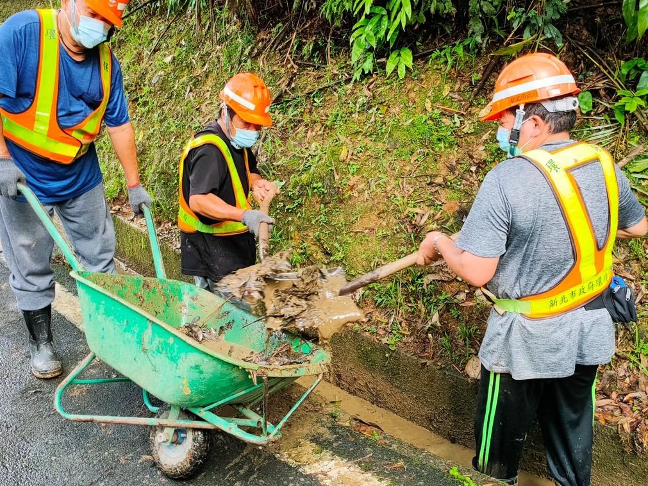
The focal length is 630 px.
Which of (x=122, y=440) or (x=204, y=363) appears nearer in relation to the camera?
(x=204, y=363)

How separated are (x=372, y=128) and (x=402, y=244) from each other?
1.15 m

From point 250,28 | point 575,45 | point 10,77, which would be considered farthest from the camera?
point 250,28

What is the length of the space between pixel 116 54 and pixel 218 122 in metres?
5.89

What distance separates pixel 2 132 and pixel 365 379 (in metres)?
2.61

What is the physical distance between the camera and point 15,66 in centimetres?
336

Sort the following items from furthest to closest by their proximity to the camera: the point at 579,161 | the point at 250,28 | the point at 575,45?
1. the point at 250,28
2. the point at 575,45
3. the point at 579,161

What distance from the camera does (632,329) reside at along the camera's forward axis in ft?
11.4

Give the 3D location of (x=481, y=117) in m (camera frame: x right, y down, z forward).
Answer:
(0.70, -0.56, 2.76)

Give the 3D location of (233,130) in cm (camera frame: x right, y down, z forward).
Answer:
(-53, -66, 364)

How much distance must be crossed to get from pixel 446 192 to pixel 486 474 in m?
1.89

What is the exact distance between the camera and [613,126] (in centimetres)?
406

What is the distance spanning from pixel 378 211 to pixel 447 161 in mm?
603

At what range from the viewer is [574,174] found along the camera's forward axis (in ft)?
8.27

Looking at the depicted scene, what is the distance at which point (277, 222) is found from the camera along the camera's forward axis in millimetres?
4885

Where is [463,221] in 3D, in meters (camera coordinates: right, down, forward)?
(0.92, -0.14, 4.12)

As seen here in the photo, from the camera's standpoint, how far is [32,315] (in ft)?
13.0

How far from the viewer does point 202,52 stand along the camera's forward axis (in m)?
7.16

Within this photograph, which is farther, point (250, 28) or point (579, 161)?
point (250, 28)

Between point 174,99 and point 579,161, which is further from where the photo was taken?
point 174,99

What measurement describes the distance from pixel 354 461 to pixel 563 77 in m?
2.10

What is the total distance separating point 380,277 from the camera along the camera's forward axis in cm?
278

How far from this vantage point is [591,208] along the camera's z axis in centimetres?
256
